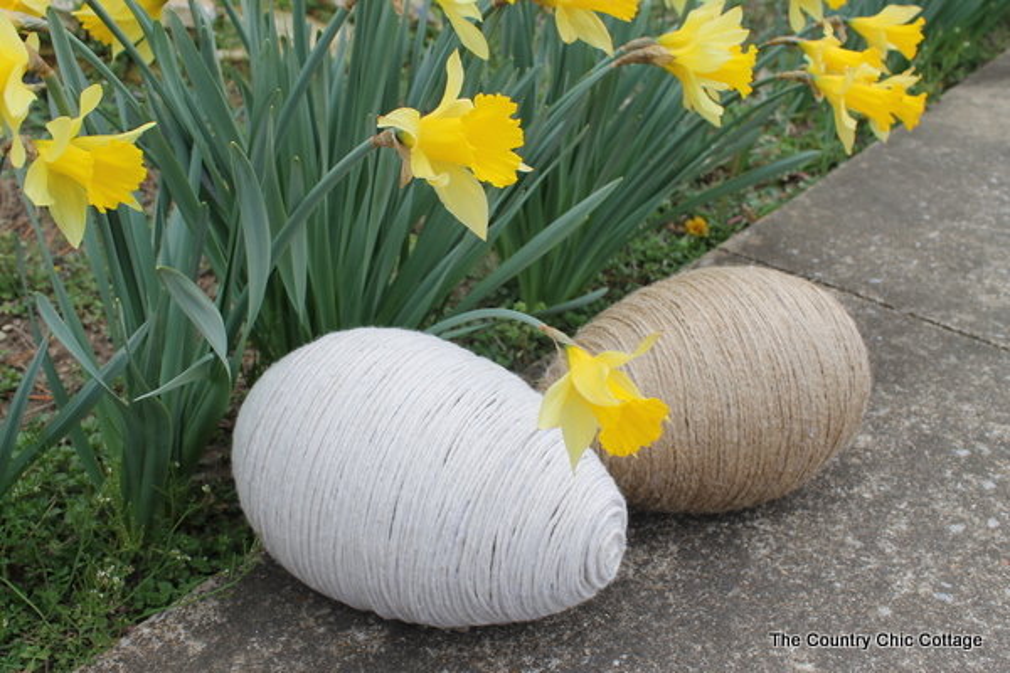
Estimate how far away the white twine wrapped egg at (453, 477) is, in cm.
88.3
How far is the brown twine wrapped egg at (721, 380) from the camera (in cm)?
97.3
